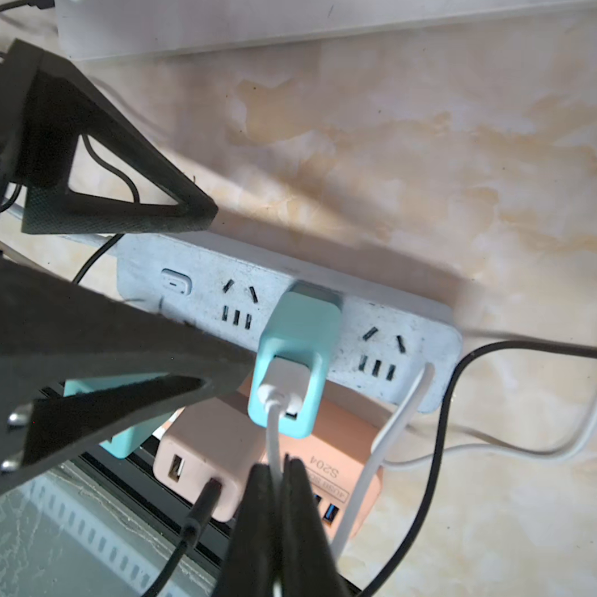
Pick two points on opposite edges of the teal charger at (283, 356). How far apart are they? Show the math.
True size ~ 2.7 cm
Opposite edges: (258, 349), (328, 369)
Size in pixels = sqrt((328 - 258)**2 + (369 - 349)**2) = 73 px
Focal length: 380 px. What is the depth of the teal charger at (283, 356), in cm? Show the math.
Depth = focal length * true size / size in pixels = 380 * 2.7 / 73 = 14.1 cm
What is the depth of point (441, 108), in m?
0.17
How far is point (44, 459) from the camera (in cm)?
10.2
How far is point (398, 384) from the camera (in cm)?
17.4
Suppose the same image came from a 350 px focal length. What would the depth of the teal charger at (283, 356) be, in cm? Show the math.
Depth = focal length * true size / size in pixels = 350 * 2.7 / 73 = 12.9 cm
